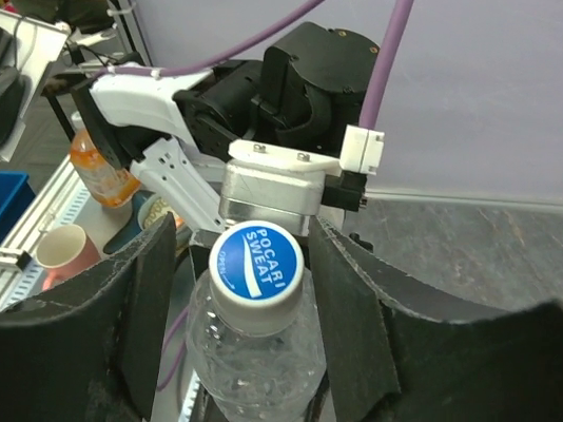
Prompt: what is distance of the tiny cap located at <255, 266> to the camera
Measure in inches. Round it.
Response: 5in.

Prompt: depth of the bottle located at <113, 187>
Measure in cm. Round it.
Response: Depth: 79cm.

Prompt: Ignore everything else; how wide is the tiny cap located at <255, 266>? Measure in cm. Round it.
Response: 3cm wide.

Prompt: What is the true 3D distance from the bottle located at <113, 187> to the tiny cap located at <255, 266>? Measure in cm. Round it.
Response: About 72cm, straight-line.

